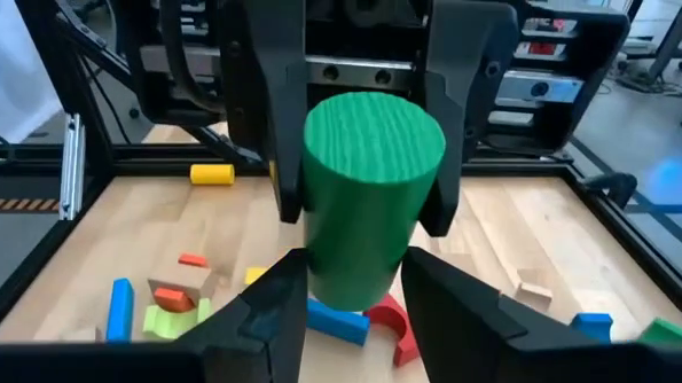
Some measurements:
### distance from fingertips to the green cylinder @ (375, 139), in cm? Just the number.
4.6

